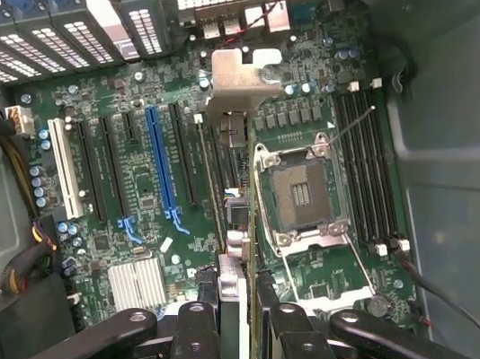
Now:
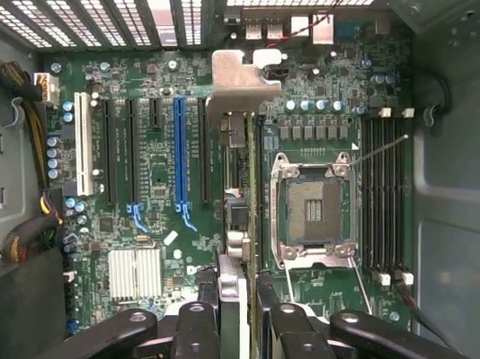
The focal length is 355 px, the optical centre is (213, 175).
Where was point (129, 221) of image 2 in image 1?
[123, 235]
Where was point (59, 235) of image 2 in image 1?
[57, 260]
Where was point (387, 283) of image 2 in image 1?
[385, 252]
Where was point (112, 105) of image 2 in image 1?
[87, 125]
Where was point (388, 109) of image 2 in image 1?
[356, 83]
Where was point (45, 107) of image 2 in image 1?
[22, 138]
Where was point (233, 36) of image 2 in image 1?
[192, 38]
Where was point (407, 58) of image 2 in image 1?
[367, 30]
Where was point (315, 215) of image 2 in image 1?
[303, 199]
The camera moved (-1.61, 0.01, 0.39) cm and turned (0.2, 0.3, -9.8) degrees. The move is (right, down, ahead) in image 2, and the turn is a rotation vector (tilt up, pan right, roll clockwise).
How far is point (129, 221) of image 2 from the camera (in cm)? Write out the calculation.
Match in image 1: (123, 235)
Lens distortion: small
Corrected for the turn = (123, 235) rotated by (-0.2, -0.3, 9.8) degrees = (112, 220)
Disparity in x = 112 - 129 = -17 px
Pixels from centre = 112 - 213 = -101 px
Depth = (focal length · move right - pixels from centre · move ahead) / disparity = (355 · (-1.61) - (-101) · 0.39) / (-17) = (-571.55 - (-39.39)) / (-17) = -532.16 / (-17) = 31.3 cm
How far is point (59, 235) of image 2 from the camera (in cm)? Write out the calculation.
Match in image 1: (57, 260)
Lens distortion: small
Corrected for the turn = (57, 260) rotated by (-0.2, -0.3, 9.8) degrees = (42, 233)
Disparity in x = 42 - 59 = -17 px
Pixels from centre = 42 - 213 = -171 px
Depth = (focal length · move right - pixels from centre · move ahead) / disparity = (355 · (-1.61) - (-171) · 0.39) / (-17) = (-571.55 - (-66.69)) / (-17) = -504.86 / (-17) = 29.7 cm
